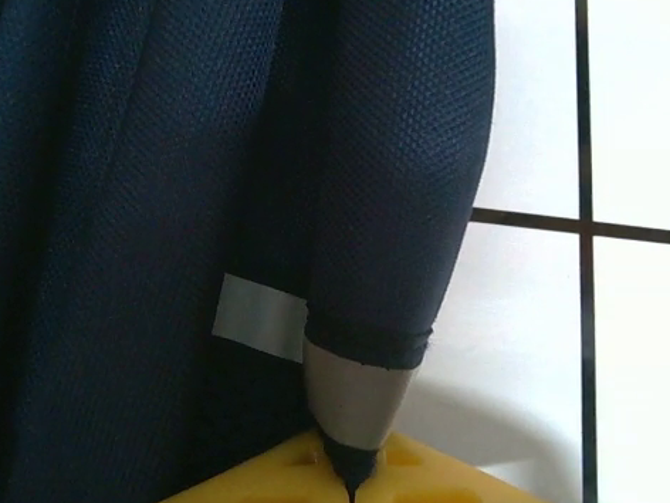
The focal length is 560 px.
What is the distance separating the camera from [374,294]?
71mm

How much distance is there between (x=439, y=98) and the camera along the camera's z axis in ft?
0.22

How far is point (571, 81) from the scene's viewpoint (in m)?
0.16

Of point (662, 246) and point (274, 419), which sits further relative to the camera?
point (662, 246)

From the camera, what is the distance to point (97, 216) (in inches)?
3.34

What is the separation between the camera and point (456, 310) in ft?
0.47

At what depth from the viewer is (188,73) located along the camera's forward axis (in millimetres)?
81

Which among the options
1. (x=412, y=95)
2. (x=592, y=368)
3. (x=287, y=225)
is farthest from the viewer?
(x=592, y=368)

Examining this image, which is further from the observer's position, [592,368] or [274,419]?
[592,368]

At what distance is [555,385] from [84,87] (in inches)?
4.93

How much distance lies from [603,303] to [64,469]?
0.13m

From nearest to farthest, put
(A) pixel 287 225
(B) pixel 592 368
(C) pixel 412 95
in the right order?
(C) pixel 412 95
(A) pixel 287 225
(B) pixel 592 368

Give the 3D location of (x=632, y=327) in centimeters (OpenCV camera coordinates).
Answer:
(7.8, 2.0, 14.5)

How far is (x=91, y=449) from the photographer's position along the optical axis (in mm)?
87

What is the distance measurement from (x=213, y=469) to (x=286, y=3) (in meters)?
0.08

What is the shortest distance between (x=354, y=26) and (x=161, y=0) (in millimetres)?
32

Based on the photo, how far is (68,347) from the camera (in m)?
0.09

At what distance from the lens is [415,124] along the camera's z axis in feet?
0.22

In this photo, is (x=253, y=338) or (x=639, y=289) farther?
(x=639, y=289)

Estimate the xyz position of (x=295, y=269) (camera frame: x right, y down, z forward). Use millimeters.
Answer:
(-6, 3, 90)

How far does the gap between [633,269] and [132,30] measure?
133 mm

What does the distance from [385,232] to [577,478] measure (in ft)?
0.34

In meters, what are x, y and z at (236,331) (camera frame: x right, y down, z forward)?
(-0.016, 0.013, 0.091)
